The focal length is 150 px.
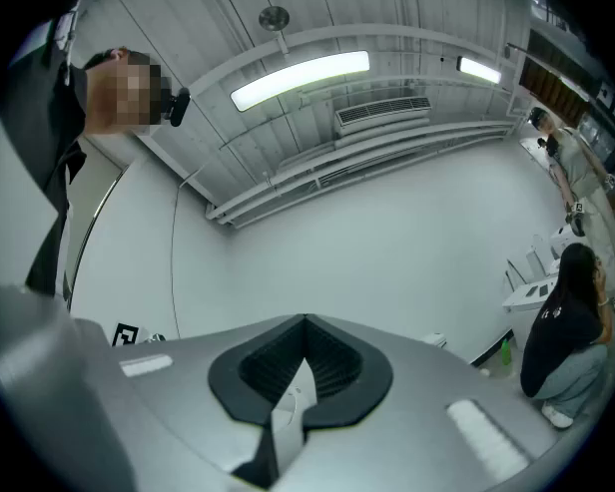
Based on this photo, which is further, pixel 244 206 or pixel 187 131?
pixel 244 206

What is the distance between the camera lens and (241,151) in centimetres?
139.1

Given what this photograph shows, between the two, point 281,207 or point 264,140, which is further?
point 281,207

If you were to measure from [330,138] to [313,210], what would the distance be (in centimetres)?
87.0

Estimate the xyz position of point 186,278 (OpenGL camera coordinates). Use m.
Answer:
(-1.078, -0.294, -1.123)

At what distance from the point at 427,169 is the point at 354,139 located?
43.92 inches

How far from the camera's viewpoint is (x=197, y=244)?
54.46 inches

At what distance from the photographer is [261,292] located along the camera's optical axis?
1574mm

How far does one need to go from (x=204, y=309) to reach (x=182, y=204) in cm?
110.3

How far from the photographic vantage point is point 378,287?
127.6 cm

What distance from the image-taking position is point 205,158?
1315mm

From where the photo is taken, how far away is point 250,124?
117.5cm

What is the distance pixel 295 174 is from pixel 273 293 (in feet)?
4.204

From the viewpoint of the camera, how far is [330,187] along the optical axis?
173.5 centimetres

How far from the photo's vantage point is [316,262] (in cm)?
154.2

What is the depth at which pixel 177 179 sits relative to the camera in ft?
4.220

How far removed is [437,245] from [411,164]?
1.178 meters

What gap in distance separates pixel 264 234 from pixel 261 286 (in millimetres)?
661

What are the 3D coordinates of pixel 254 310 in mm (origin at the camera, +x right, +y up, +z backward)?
(-577, -702, -1515)

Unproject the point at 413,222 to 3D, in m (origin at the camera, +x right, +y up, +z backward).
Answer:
(1.115, 0.251, -1.384)

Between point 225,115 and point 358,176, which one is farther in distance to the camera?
point 358,176
